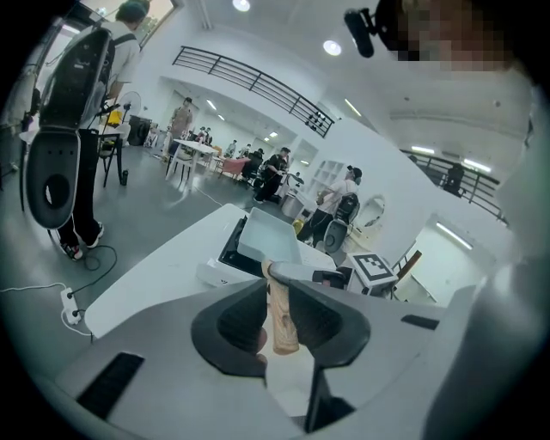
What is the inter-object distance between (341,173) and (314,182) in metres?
0.965

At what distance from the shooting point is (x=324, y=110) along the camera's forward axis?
5.217 m

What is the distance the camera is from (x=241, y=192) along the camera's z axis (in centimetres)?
343.2

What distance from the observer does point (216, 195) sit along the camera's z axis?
2.513 metres

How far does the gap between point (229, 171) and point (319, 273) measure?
3829mm

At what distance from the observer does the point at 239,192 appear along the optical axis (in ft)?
10.933

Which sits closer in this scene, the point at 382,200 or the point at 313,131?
the point at 382,200

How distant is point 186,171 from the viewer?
2.616 metres

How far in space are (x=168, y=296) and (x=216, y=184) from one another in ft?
10.763

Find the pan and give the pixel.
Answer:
[267, 235]

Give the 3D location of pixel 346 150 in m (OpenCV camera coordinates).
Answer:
(1.825, -1.825, 3.003)

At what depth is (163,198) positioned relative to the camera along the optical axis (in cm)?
151.4

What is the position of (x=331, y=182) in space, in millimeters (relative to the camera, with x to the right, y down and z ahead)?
(1309, -903, 3019)

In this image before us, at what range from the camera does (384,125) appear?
4.286m

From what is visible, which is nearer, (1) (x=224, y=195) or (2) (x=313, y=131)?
(1) (x=224, y=195)

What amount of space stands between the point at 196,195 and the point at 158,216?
0.930 meters

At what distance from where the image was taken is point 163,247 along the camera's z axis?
28.5cm

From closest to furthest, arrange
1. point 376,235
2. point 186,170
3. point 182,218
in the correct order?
point 182,218, point 376,235, point 186,170
